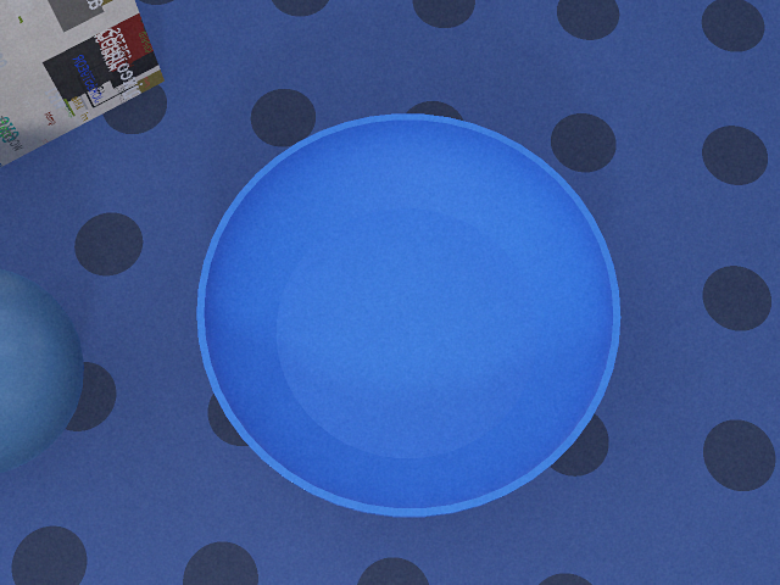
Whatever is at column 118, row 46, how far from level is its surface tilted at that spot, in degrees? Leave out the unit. 90
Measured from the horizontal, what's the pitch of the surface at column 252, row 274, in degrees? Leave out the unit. 41
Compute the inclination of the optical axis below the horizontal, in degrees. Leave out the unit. 71
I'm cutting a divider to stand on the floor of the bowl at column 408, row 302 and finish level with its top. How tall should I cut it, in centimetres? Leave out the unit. 3
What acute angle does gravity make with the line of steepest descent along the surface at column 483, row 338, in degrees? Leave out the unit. 90
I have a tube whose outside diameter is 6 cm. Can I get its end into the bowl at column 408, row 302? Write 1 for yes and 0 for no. 1
